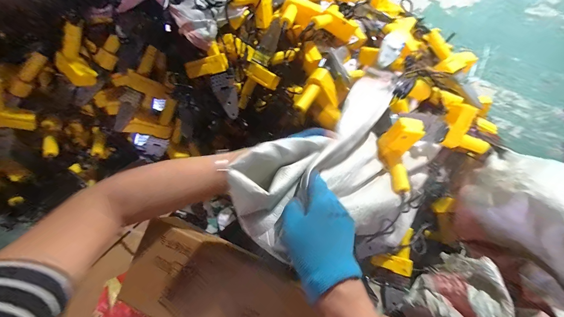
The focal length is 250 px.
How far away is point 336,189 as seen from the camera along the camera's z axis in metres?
0.40

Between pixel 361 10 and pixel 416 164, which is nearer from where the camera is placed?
pixel 416 164

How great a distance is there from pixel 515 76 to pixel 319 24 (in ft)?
3.87

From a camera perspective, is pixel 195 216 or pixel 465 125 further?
pixel 195 216

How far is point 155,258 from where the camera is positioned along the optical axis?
14.76 inches

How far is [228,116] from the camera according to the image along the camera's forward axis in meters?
0.80

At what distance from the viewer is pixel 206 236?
40.2 centimetres

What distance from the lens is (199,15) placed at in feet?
2.12

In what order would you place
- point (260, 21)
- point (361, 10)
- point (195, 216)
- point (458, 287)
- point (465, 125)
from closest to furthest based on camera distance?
point (458, 287), point (465, 125), point (260, 21), point (195, 216), point (361, 10)

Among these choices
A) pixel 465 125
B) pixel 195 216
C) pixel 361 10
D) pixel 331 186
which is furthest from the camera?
pixel 361 10

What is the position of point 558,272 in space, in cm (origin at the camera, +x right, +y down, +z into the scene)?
(58.0, 23.8, 52.8)

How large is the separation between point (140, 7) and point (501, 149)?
1100 millimetres

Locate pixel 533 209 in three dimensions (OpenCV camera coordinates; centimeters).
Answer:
(55.6, 11.4, 55.8)

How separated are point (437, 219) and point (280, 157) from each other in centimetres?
72.3

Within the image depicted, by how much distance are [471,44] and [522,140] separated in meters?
0.60

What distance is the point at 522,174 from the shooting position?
1.964 ft

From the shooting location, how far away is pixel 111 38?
28.89 inches

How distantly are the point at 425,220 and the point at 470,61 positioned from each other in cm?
53.9

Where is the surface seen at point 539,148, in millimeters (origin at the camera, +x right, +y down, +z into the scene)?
(1106, -43, 1084)

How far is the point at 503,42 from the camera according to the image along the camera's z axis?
1388 mm

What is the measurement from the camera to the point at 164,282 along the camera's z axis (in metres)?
0.37

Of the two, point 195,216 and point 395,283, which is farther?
point 195,216

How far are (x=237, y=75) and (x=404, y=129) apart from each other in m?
0.48
